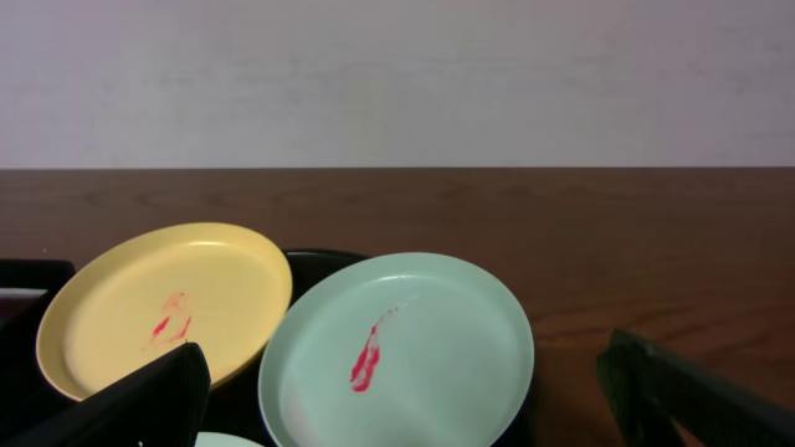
[INFO] side shift to align with the yellow plate seen at (162, 304): 8 inches left
[INFO] end effector tip to the back mint-blue plate seen at (398, 354) distance: 8 inches
[INFO] tool tip to the yellow plate seen at (162, 304) along axis: 8 inches
